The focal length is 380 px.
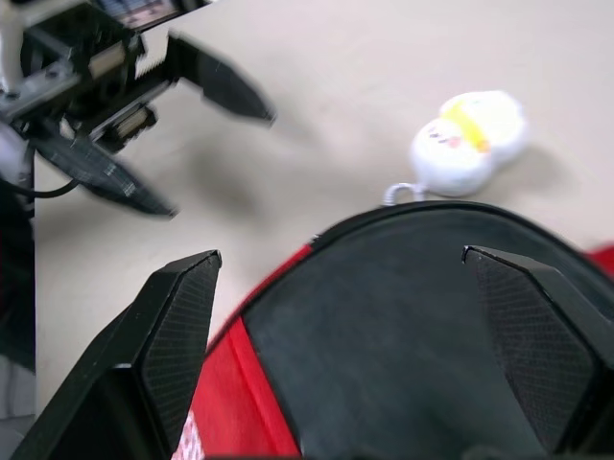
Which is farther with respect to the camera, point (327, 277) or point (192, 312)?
point (327, 277)

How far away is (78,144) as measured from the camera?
16.7 centimetres

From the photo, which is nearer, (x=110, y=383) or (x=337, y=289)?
(x=110, y=383)

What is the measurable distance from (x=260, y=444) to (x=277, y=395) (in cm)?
2.1

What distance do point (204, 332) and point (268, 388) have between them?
10.2 cm

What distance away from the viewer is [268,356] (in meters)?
0.19

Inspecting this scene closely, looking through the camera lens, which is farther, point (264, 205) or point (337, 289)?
point (264, 205)

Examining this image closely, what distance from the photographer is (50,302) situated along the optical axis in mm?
279

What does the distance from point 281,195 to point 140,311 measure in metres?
0.22

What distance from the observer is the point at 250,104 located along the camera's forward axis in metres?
0.21

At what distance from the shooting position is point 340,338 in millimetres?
188

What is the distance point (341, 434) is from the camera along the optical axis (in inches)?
6.36

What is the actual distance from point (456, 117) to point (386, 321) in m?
0.14

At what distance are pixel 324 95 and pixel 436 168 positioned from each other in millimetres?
163

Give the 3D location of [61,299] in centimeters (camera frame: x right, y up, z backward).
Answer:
(-17.8, -5.1, -27.8)

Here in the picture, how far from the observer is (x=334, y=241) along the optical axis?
219 millimetres

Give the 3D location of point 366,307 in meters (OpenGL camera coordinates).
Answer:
(0.033, -0.039, -0.194)

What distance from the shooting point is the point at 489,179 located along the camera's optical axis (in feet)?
0.86

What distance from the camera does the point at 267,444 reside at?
16.6 centimetres

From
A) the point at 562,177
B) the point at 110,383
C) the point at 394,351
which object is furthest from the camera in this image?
the point at 562,177

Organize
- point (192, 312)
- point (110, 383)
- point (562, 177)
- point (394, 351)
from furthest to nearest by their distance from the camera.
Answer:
point (562, 177) → point (394, 351) → point (192, 312) → point (110, 383)

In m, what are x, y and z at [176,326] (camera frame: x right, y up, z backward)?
(-0.024, -0.018, -0.073)

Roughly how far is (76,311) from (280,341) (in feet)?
0.56
